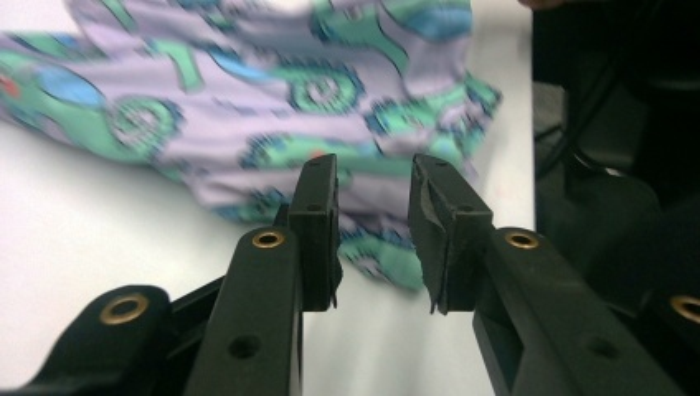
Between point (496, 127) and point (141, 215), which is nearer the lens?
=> point (141, 215)
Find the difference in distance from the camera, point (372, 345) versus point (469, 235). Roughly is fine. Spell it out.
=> sixty-five millimetres
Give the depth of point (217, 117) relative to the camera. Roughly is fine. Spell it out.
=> one hundred fifty-seven millimetres
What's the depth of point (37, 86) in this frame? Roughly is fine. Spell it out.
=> one hundred fifty-eight millimetres
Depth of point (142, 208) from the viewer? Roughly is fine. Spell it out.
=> one hundred seventy-two millimetres
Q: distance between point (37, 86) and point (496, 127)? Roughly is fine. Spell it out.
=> two hundred thirty-eight millimetres
